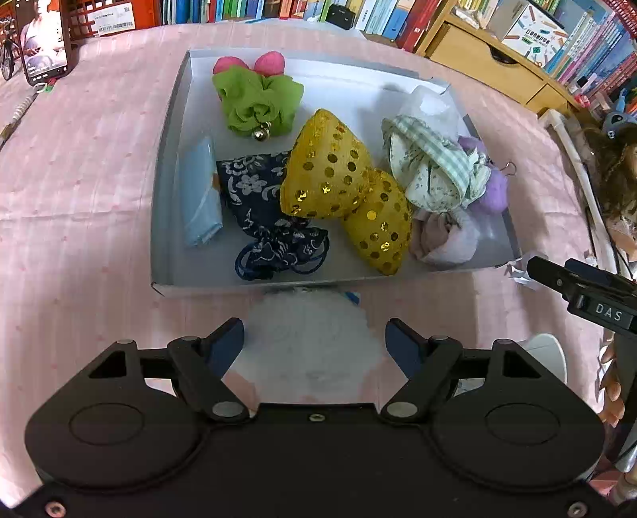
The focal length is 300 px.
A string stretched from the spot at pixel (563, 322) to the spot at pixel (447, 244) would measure 0.243 meters.
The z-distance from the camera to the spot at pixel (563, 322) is 0.269 meters.
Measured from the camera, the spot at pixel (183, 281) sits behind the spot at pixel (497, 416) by 0.133 meters.
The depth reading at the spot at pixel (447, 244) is 0.202 meters.
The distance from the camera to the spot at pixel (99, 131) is 0.201 meters.
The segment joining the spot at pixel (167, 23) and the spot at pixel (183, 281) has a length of 0.346 meters.
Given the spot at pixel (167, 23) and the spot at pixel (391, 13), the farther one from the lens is the spot at pixel (391, 13).
